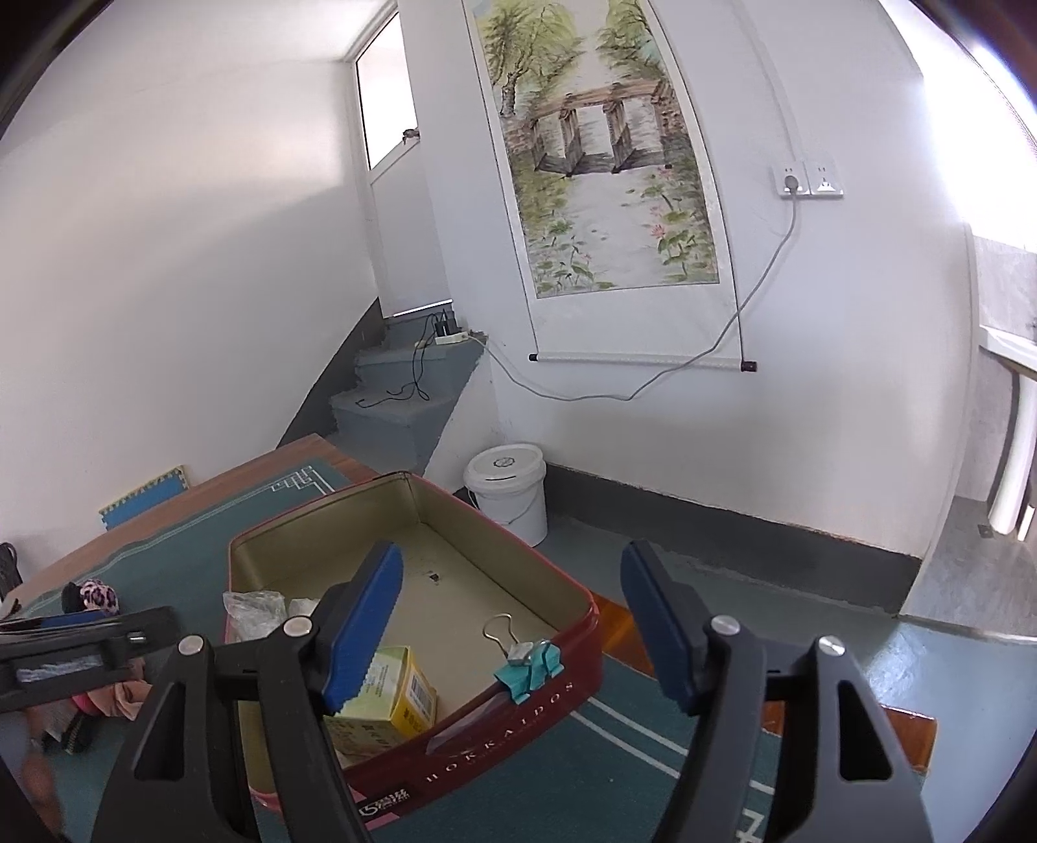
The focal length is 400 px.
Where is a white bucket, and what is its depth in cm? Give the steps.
Position in the image: (509, 493)
Edge pixels: (473, 495), (543, 494)
Apparent size = √((543 - 473)² + (495 - 494)²) = 70 px
Physical size ≈ 26.0 cm
Distance from the camera = focal length × physical size / apparent size = 400 × 26.0 / 70 = 148.6 cm
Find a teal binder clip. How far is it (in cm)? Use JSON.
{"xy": [532, 665], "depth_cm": 13.1}
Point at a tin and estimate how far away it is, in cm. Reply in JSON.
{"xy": [519, 707], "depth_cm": 13.4}
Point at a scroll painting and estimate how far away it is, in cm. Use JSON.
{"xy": [603, 150], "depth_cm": 89.2}
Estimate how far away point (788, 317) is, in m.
0.744
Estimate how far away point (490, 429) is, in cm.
168.8
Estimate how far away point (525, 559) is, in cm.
21.6
